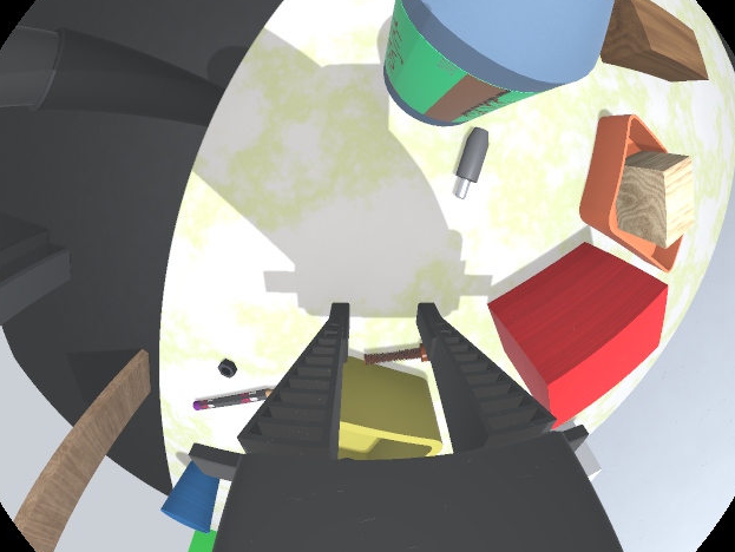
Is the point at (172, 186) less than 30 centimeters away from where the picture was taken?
Nope.
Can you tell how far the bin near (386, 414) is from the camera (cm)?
13.8 centimeters.
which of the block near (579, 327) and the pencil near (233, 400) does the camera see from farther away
The pencil.
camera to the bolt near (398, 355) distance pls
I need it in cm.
16.5 centimeters.
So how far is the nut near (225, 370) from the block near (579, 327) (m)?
0.232 meters.
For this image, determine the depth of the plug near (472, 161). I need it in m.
0.117 meters.
